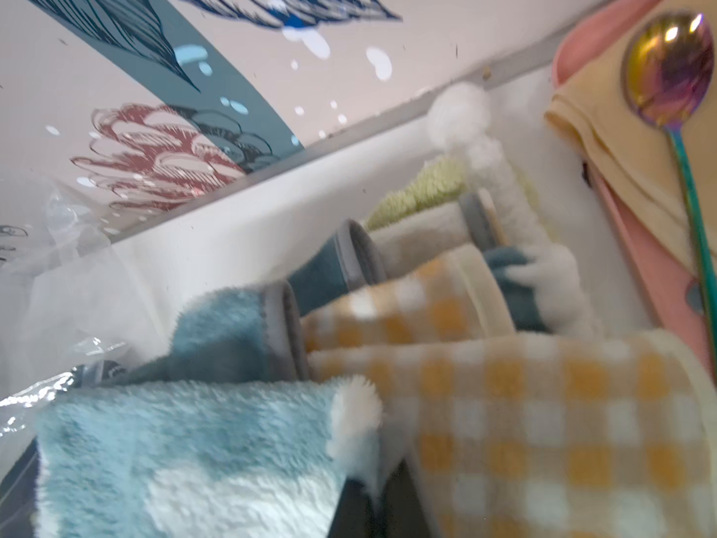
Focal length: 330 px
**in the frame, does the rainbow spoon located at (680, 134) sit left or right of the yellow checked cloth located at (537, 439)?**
Right

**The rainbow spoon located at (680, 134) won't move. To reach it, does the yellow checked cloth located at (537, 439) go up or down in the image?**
Up

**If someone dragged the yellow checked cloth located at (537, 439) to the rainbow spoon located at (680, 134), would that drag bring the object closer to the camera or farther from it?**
Farther

